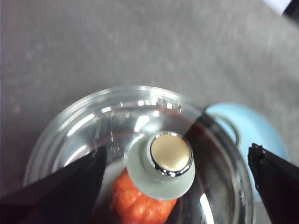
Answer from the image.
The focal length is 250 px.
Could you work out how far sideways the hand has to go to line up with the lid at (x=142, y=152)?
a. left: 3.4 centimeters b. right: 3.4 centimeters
a.
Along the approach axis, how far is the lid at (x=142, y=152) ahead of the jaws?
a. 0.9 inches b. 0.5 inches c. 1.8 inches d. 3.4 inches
d.
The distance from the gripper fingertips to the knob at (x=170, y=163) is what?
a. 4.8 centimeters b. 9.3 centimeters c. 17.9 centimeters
b.
